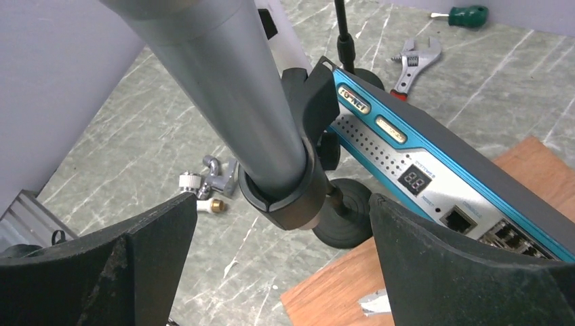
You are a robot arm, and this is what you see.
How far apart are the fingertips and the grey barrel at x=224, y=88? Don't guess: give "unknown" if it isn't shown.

69 mm

